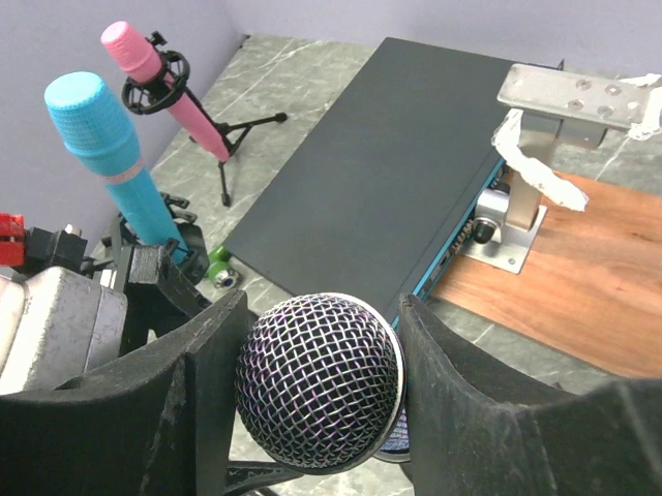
What is the depth value of the microphone located at (319, 397), in cm? Round it. -> approx. 11 centimetres
Pixel (636, 368) — depth, in cm? Round it. -> approx. 45 centimetres
What's the camera-distance offset of pixel (263, 64) beyond pixel (227, 258), in cm? Round it. -> approx. 21 centimetres
Measure the straight-line distance from pixel (227, 258) to the microphone located at (319, 397). (in cm) Round it. -> approx. 61 centimetres
Distance of pixel (578, 279) from the lens, in cm? Round it. -> approx. 51 centimetres
Compute the depth of pixel (519, 211) in camera coordinates. (in cm) Round it. -> approx. 48 centimetres
which is nearer, pixel (223, 135) or pixel (652, 183) -> pixel (652, 183)
